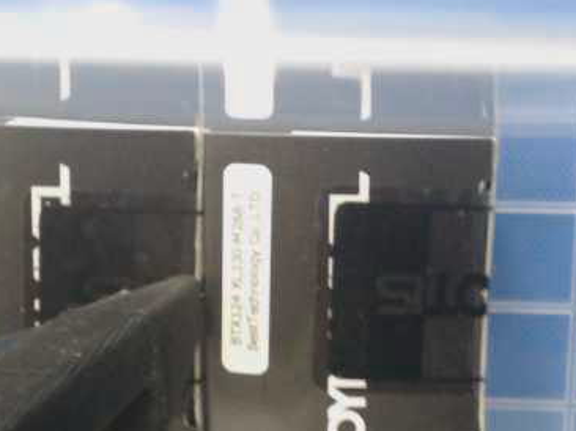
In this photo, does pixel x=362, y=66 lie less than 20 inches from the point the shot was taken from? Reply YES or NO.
YES
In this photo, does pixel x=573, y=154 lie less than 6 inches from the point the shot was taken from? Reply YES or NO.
NO
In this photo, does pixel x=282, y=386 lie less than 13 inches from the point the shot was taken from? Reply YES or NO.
YES
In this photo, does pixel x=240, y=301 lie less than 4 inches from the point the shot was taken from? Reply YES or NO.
NO
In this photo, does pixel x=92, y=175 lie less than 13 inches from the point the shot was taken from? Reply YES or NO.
YES
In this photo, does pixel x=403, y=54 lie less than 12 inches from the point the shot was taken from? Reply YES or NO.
YES
